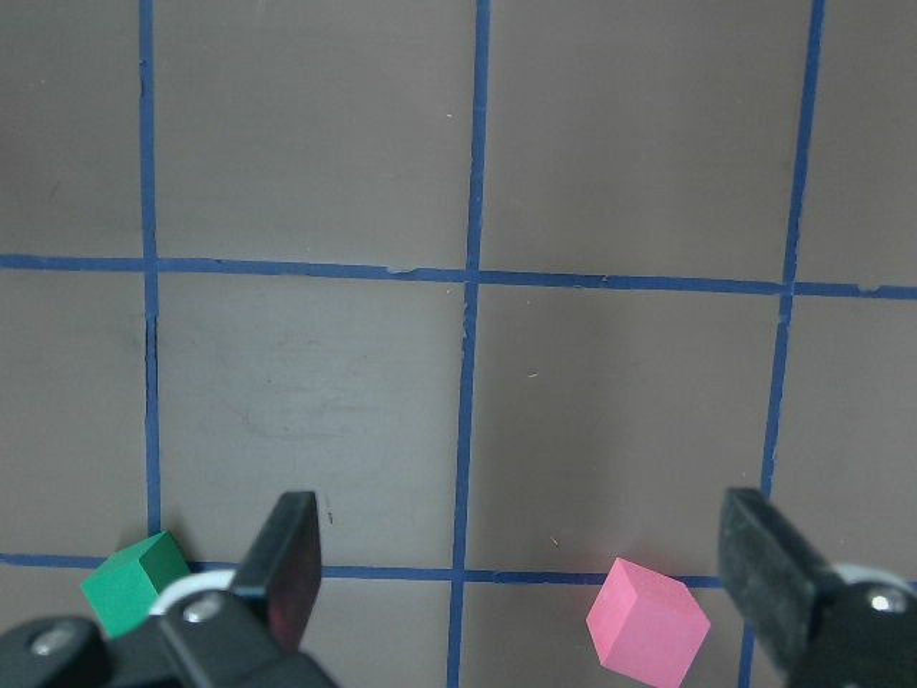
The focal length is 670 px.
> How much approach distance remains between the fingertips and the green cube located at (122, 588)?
Around 27.2 cm
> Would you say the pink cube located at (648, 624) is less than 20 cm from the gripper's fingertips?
No
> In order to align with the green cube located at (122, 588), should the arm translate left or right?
Left
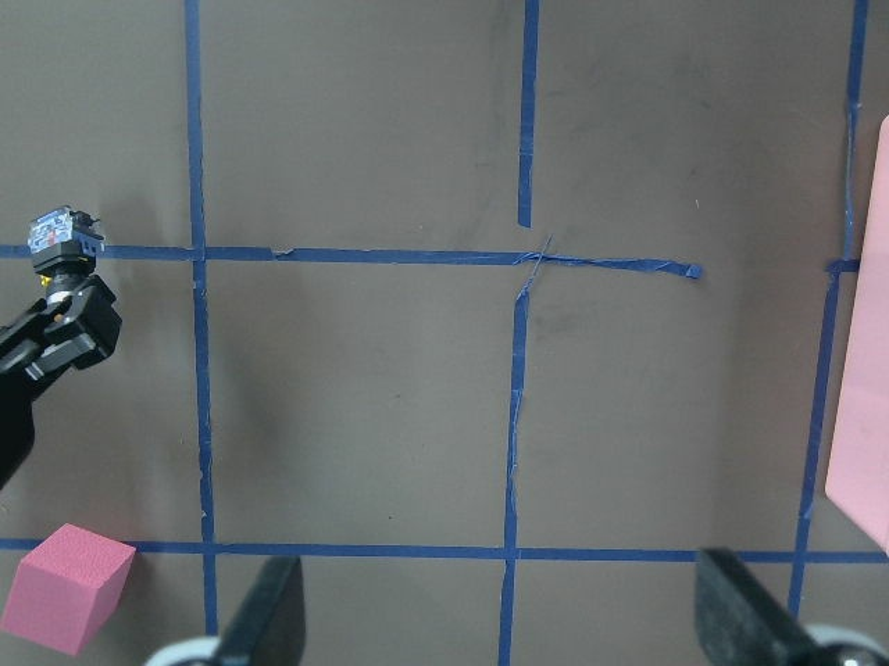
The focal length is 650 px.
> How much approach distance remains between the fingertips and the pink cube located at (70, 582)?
Around 28.2 cm
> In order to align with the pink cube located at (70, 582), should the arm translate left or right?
Left
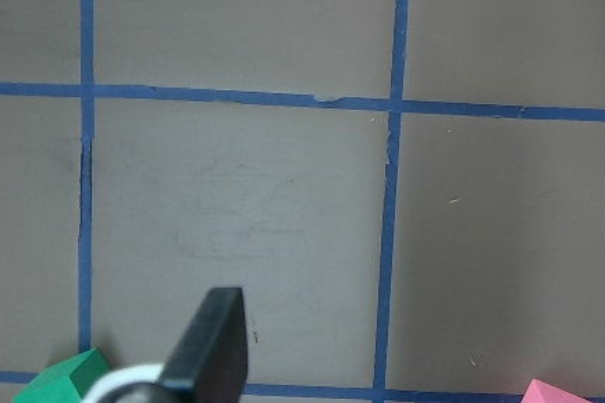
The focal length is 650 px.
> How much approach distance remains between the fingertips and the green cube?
Around 26.8 cm
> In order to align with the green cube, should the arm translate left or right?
Left
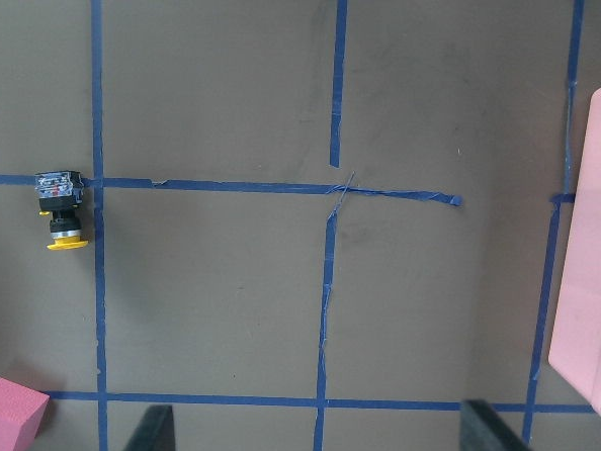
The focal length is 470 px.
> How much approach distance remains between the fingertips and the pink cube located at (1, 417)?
Around 28.5 cm
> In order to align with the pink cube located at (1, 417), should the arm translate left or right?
Left
